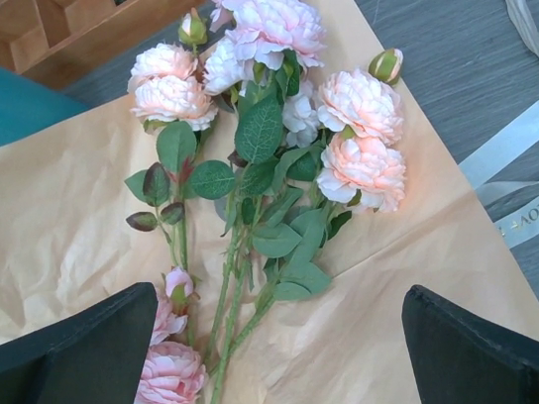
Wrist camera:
If air were blown at the rose at 173,375 from the outside inward toward the photo's middle, which way would the rose at 173,375 be pushed, left or right?
Right.
Should a hand pushing the rose at 173,375 toward the gripper rest on its right side, camera's view?
No.
